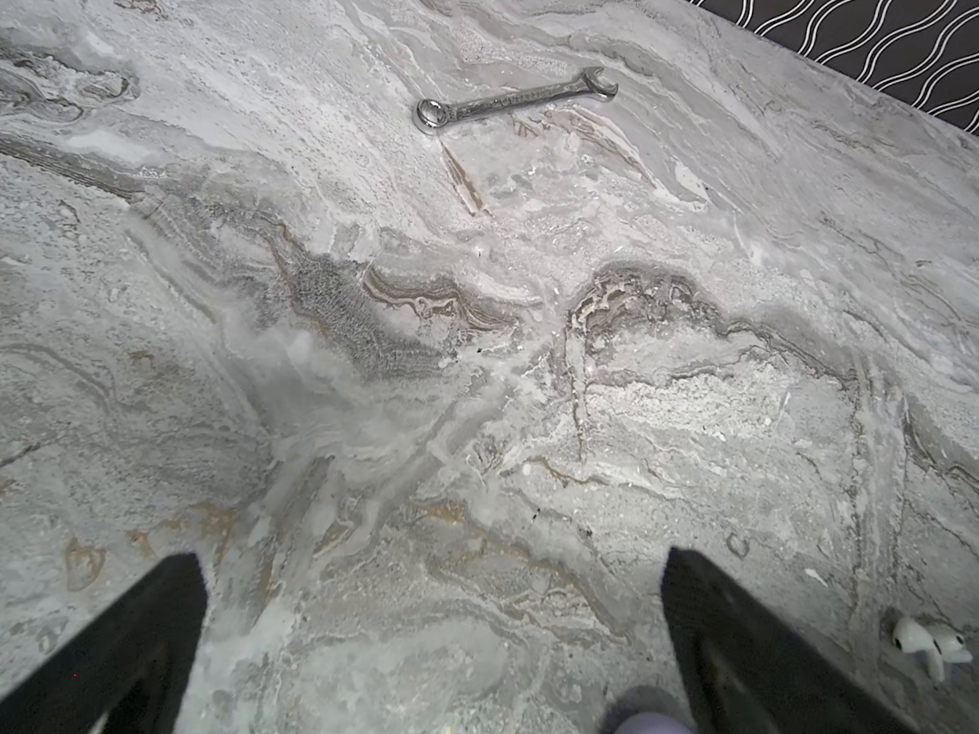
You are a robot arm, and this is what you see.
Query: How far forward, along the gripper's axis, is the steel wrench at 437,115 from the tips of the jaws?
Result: 26.9 cm.
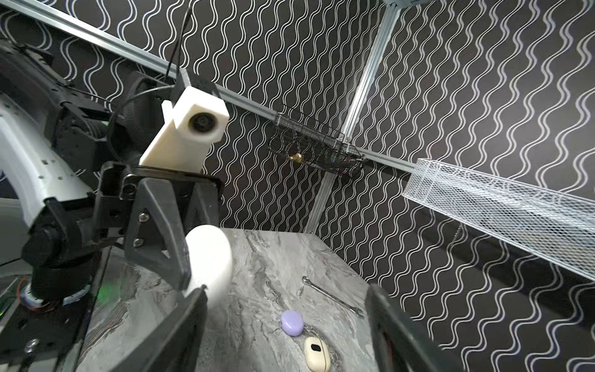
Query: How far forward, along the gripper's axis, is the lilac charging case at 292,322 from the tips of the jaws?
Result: 19.1 cm.
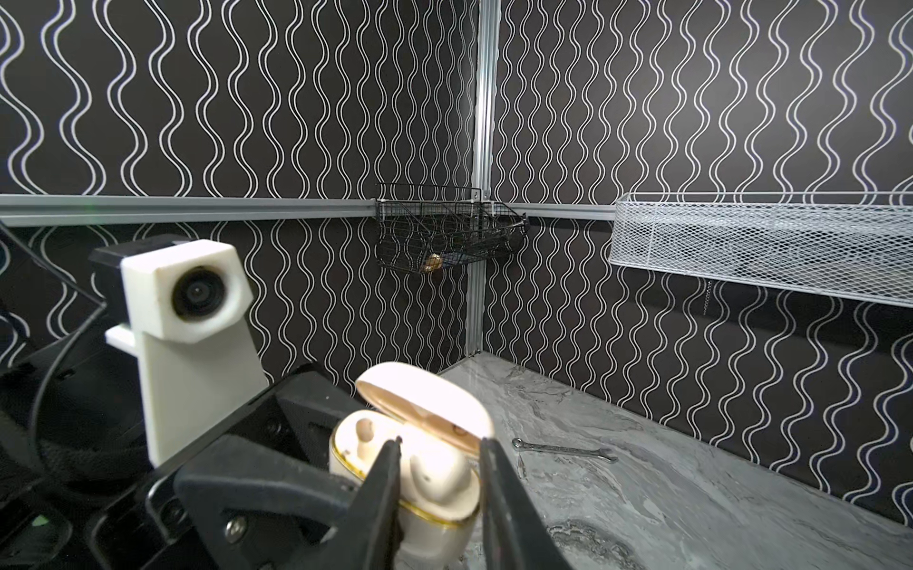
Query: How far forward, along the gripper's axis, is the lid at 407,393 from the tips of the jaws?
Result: 2.0 cm.
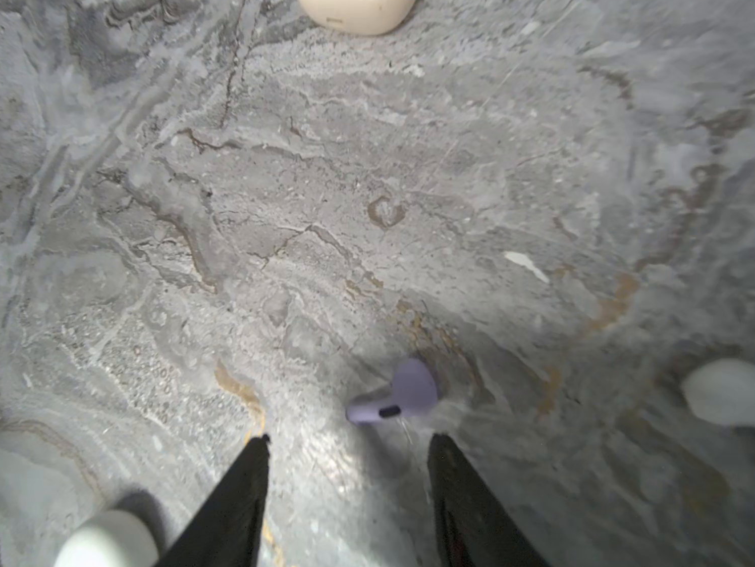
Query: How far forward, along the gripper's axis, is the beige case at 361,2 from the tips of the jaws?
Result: 9.1 cm.
